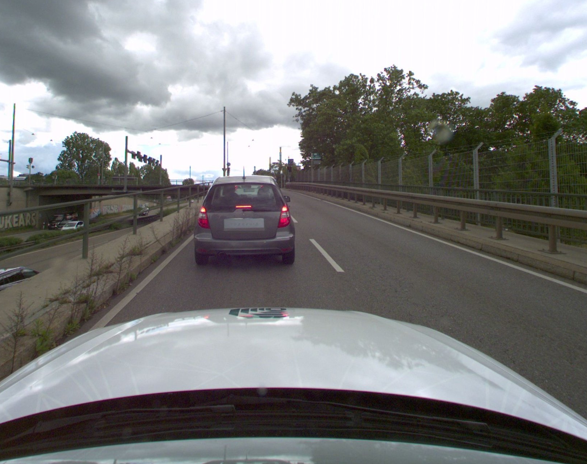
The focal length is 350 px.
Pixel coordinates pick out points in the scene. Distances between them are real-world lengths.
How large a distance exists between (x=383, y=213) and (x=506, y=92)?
63296 millimetres

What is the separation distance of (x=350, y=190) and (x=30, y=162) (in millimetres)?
52462

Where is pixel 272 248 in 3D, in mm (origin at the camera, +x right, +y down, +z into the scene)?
(-369, 252, 5884)

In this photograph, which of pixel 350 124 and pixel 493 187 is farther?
pixel 350 124

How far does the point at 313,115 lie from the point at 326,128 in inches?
348

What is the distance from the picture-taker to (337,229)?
10.3m

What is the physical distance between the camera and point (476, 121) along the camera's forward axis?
2265 inches

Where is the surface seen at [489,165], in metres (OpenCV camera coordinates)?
(5.14, -1.78, 9.79)

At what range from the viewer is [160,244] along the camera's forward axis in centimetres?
715

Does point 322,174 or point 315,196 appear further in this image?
point 322,174

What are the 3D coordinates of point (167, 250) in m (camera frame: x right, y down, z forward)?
(-2.60, 0.38, 7.13)

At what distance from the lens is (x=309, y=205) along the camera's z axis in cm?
1862

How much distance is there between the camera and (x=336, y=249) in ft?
25.1

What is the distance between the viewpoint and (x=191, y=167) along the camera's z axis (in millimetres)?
54107

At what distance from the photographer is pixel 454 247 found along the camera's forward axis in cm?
798

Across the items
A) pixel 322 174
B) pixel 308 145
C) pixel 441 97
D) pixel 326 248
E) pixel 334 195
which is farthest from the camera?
pixel 441 97

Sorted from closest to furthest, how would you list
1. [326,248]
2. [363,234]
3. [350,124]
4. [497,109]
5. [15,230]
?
[326,248] < [363,234] < [350,124] < [15,230] < [497,109]

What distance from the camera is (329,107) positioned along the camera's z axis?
3538 centimetres

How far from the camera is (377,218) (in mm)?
13130

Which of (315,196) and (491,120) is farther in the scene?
(491,120)

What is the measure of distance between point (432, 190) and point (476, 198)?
243 centimetres

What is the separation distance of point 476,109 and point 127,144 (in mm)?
53405

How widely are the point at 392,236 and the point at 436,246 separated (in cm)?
143
